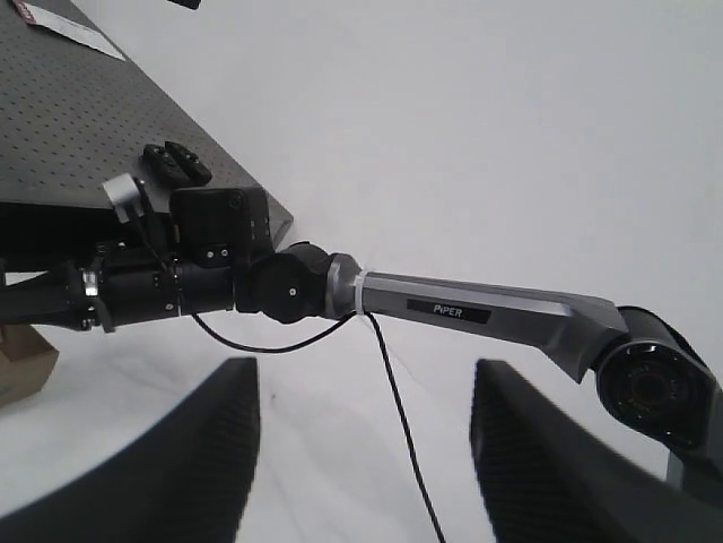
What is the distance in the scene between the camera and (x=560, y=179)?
784 millimetres

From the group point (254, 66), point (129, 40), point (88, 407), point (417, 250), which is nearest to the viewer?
point (88, 407)

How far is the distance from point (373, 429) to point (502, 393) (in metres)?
0.656

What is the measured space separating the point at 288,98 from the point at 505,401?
0.994 metres

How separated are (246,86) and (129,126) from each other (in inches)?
9.40

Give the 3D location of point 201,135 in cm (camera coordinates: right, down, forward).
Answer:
(-32.1, -22.4, 111.7)

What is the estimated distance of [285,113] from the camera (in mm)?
1037

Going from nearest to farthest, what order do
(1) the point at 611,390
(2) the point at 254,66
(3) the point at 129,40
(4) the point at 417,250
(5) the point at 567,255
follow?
(1) the point at 611,390 → (5) the point at 567,255 → (4) the point at 417,250 → (2) the point at 254,66 → (3) the point at 129,40

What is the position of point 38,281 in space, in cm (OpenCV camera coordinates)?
(-22.4, 2.3, 38.9)

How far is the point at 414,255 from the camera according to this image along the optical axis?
2.973 feet

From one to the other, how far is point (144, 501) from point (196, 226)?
37.0 centimetres

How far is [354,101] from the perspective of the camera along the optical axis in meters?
0.957

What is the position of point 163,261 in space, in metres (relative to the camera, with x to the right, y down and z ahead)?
(-0.147, 0.011, 0.414)

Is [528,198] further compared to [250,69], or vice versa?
[250,69]

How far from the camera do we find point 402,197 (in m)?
0.915

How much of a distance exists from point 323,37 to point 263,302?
68.6cm

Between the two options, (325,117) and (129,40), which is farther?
(129,40)

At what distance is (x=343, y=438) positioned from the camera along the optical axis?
0.673 meters

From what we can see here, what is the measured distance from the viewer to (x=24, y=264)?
610 millimetres

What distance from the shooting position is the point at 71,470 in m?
0.451

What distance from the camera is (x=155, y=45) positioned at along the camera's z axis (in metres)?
1.215

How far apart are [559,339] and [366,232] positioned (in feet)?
2.025

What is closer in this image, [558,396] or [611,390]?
[611,390]
